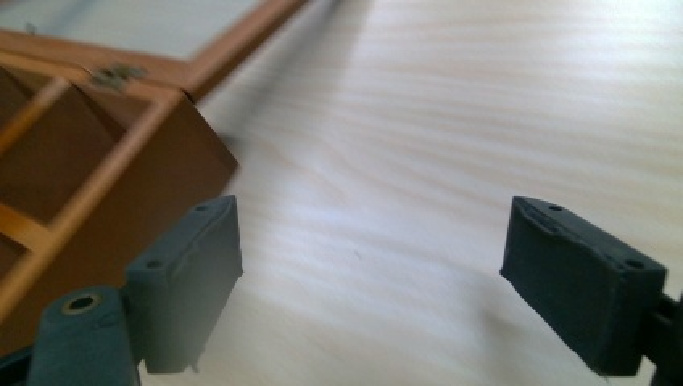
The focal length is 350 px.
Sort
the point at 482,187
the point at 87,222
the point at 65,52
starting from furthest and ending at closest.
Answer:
the point at 65,52 → the point at 482,187 → the point at 87,222

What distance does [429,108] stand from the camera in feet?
0.556

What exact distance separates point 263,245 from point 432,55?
13.2 centimetres

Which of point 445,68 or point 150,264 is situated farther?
point 445,68

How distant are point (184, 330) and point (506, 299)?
0.339ft

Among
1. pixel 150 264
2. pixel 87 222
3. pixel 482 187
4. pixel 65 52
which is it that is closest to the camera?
pixel 150 264

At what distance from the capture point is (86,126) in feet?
0.521

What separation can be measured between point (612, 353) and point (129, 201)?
0.141 metres

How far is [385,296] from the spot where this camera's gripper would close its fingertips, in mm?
38

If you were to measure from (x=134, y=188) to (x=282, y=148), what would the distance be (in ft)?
0.236

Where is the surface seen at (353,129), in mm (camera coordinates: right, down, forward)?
(6, -31, 173)

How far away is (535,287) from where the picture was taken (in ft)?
0.277

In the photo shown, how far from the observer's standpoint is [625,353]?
0.066m

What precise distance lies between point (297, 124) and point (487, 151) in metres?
0.093

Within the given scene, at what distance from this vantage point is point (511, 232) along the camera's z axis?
0.299ft

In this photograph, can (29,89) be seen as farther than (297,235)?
Yes

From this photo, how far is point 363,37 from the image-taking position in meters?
0.205

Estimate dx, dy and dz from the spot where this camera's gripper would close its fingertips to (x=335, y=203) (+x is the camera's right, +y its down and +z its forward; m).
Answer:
(-0.011, -0.002, 0.042)

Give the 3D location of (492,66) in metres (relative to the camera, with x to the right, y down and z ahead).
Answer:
(0.076, -0.063, 0.174)

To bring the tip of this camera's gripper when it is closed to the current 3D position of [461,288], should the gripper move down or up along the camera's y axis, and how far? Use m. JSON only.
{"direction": "down", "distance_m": 0.028}

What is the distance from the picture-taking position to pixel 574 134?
0.147 m

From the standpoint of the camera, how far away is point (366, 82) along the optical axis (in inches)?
7.35

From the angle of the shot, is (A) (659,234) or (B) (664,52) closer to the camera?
(A) (659,234)

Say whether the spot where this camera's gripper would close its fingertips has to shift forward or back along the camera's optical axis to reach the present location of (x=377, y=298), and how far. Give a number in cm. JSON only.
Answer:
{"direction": "forward", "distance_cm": 1.8}

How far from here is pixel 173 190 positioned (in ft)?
0.456

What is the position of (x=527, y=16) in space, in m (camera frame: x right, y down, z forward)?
(0.100, -0.094, 0.186)

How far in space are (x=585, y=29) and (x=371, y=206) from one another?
14.2cm
